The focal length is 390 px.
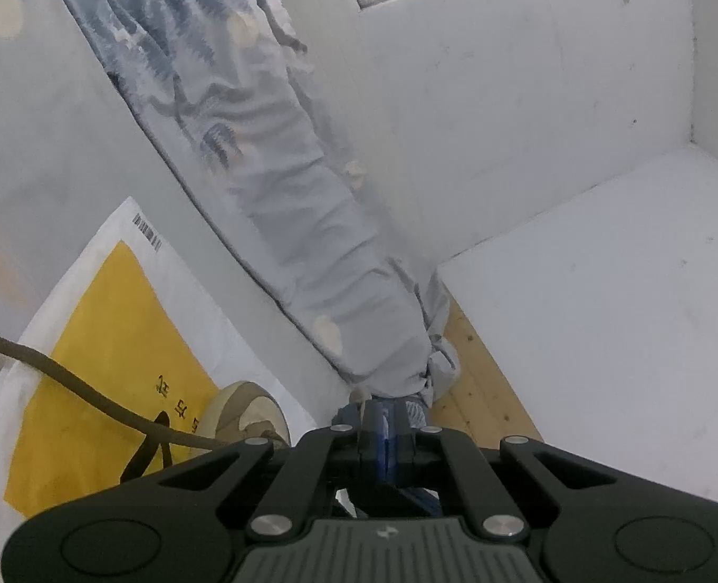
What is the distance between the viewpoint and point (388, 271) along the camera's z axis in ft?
3.670

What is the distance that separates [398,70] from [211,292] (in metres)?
1.138

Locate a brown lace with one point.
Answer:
(48, 367)

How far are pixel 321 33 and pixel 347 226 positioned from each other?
672 mm

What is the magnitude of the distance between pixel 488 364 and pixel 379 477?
133.9cm

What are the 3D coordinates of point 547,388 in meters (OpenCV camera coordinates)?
(0.651, 0.332, 1.227)

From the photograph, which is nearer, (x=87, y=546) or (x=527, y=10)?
(x=87, y=546)

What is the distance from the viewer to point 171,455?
222 mm

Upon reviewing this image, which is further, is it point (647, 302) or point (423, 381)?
point (647, 302)

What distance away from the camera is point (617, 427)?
1.036m

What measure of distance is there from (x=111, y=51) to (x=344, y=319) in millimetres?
751

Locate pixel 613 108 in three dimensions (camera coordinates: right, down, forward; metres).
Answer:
(1.219, -0.925, 1.484)

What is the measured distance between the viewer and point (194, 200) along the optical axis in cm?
48.7

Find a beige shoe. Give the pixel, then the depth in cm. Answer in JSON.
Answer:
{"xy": [251, 414], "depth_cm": 28.1}

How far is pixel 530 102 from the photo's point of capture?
4.583 feet

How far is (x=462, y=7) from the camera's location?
1103 mm

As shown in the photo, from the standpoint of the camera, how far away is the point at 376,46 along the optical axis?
1138 mm

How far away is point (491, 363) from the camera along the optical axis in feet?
4.375

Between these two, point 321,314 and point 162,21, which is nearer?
point 162,21
